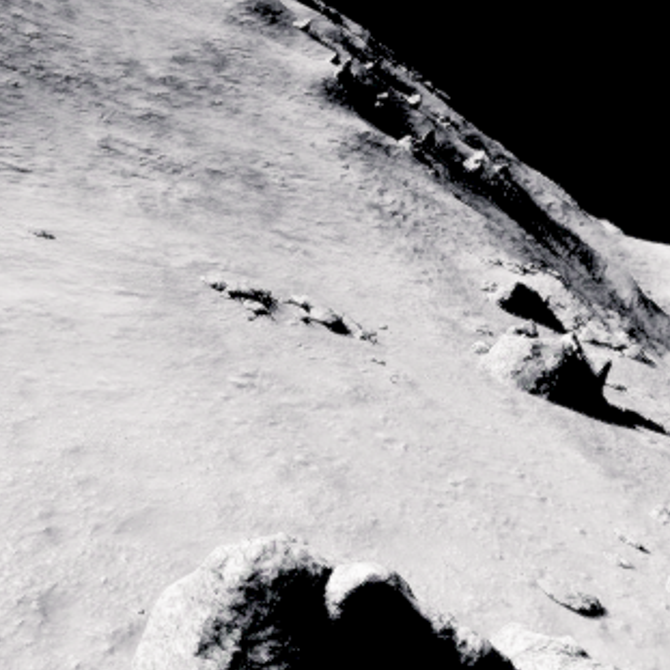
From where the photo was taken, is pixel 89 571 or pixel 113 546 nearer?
pixel 89 571

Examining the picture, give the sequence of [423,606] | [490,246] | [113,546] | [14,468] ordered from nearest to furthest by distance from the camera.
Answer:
1. [423,606]
2. [113,546]
3. [14,468]
4. [490,246]

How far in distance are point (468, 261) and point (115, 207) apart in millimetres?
36183

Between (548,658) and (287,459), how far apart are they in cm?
711

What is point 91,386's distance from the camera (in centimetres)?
1397

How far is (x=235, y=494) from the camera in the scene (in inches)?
477

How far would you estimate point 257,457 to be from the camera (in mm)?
13810

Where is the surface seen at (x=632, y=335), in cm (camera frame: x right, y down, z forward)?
(2479, 18, 6396)

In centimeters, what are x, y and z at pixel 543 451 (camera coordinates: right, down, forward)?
(604, 351, 2167)

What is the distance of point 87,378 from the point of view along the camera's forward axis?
46.8ft

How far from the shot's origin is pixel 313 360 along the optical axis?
2178cm

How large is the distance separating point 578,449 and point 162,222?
20164 millimetres

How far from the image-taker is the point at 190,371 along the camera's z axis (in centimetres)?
1689

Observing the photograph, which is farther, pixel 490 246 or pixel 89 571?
pixel 490 246

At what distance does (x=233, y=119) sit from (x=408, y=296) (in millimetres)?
31060

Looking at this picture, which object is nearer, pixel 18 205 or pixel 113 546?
pixel 113 546

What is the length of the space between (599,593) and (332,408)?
733 centimetres

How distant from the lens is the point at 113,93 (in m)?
50.5

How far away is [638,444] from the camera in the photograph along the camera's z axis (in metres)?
27.6

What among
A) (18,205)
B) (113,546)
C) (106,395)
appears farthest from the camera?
(18,205)

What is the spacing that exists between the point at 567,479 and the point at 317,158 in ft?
173

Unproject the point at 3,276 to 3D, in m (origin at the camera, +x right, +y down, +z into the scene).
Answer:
(-9.10, -1.60, 17.78)

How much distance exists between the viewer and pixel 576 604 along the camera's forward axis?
42.1 ft
